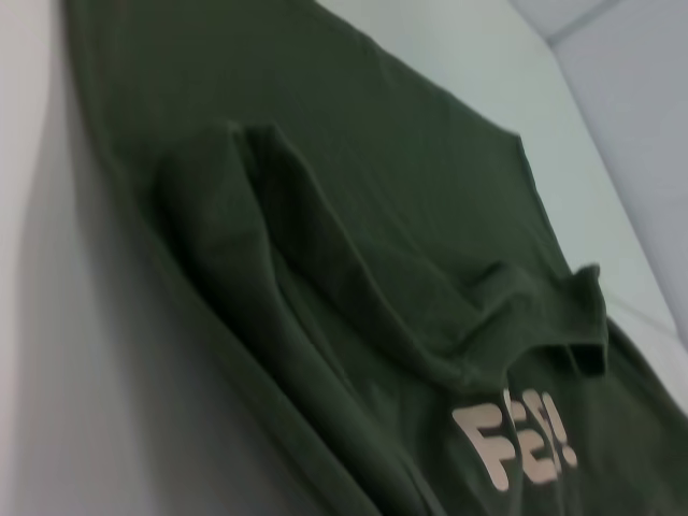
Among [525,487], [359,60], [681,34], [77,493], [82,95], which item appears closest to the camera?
[77,493]

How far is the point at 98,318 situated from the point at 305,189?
5.27 inches

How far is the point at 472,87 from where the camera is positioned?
68.8 cm

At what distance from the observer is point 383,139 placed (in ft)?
1.511

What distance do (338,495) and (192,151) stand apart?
0.516 ft

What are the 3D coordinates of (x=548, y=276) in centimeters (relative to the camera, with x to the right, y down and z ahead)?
(18.6, 1.3, 57.8)

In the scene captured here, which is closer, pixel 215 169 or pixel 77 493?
pixel 77 493

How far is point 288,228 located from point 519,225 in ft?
1.064

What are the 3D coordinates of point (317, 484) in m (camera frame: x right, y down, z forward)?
(-0.007, 0.085, 0.252)

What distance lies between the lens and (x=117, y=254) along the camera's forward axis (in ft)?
0.804

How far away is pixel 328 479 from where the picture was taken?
0.251 metres

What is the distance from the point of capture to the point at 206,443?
9.26 inches

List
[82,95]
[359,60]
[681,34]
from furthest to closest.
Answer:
[681,34] → [359,60] → [82,95]

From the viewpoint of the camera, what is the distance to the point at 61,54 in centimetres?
27.2

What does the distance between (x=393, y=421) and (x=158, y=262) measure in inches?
5.51

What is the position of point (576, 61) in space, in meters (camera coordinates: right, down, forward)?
(0.401, -0.336, 1.106)

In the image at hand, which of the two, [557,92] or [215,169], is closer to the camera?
[215,169]

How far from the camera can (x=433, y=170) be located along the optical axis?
1.647 feet

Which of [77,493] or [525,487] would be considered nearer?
[77,493]

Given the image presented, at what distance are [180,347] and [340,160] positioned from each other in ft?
0.628

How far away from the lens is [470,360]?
383 millimetres

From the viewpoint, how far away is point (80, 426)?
0.670ft

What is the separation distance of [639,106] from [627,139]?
0.172 ft
